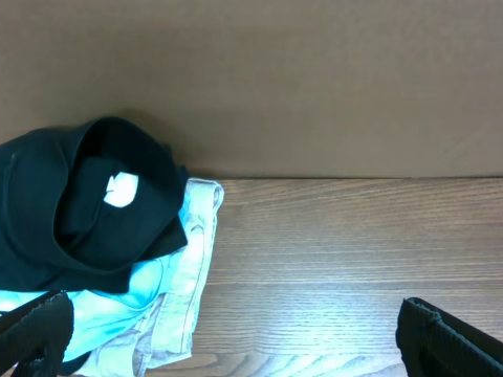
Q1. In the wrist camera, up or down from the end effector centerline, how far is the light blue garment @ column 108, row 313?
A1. Down: 0.166m.

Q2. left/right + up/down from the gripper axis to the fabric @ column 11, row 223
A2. Left: 0.182m, down: 0.072m.

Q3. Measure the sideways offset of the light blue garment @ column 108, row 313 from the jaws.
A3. Left: 0.117m.

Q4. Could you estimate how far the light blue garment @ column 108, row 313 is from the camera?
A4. 0.309m.

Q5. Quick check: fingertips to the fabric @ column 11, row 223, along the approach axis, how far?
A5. 0.160m.

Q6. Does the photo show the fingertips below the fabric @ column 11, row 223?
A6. Yes.

